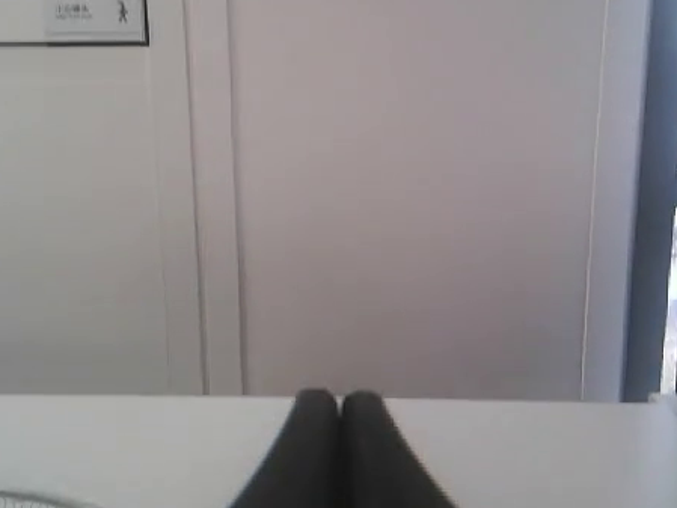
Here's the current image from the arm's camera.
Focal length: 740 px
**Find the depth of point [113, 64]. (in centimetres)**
104.2 cm

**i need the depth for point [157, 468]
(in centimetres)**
63.7 cm

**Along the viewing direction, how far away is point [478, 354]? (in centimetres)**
109.0 cm

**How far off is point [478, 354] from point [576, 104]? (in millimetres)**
377 mm

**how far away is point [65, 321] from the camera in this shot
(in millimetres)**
1120 mm

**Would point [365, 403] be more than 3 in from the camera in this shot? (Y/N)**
Y

